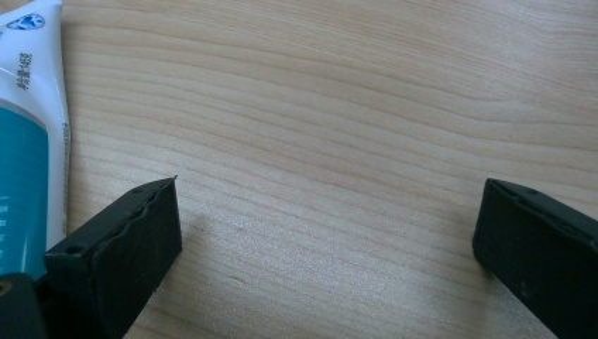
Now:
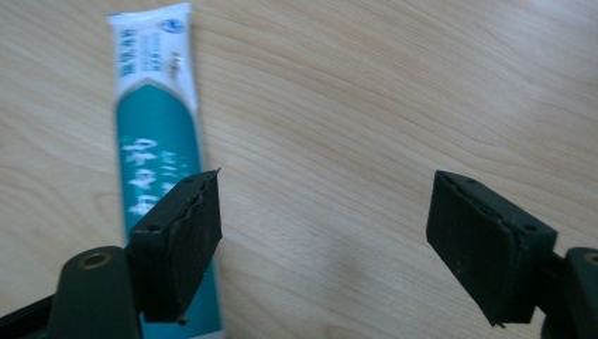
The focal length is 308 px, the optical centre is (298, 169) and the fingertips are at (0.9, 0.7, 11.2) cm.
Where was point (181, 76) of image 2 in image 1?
[35, 84]
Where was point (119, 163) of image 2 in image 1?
out of view
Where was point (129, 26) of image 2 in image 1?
out of view
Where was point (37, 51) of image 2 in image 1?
out of view
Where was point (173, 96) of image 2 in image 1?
[13, 111]
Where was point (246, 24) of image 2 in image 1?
[144, 10]
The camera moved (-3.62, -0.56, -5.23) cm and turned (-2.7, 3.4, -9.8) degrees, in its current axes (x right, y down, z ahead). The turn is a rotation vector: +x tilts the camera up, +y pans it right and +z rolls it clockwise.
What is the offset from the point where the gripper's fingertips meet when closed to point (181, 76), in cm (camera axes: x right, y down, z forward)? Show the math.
In image 1: (35, 84)
Lens distortion: small
With the camera's turn undone = (35, 84) rotated by (2.7, -3.4, 9.8) degrees = (18, 14)
Parallax in x = 18 - 181 = -163 px
Pixels from centre = 18 - 298 = -280 px
Depth = (focal length * move right - pixels from centre * move ahead) / parallax = (308 * (-3.62) - (-280) * (-5.23)) / (-163) = (-1114.96 - 1464.4) / (-163) = -2579.36 / (-163) = 15.8 cm
Right of the camera = (x - centre x) * depth / focal length = (181 - 298) * 15.8 / 308 = -6.0 cm
Down from the camera = (y - centre y) * depth / focal length = (76 - 169) * 15.8 / 308 = -4.8 cm
From the fingertips = (right, down, depth) - fingertips = (-6.0, -4.8, 15.8) - (0.9, 0.7, 11.2) = (-6.9, -5.5, 4.6) cm
Between the fingers? no
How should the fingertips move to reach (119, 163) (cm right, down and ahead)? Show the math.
In image 1: out of view, so can't triangulate
Depth by eye ≈ 12.6 cm
Right of the camera = (x - centre x) * depth / focal length = (119 - 298) * 12.6 / 308 = -7.3 cm
Down from the camera = (y - centre y) * depth / focal length = (163 - 169) * 12.6 / 308 = -0.2 cm
From the fingertips = (right, down, depth) - fingertips = (-7.3, -0.2, 12.6) - (0.9, 0.7, 11.2) = (-8.2, -0.9, 1.4) cm
Between the fingers? no
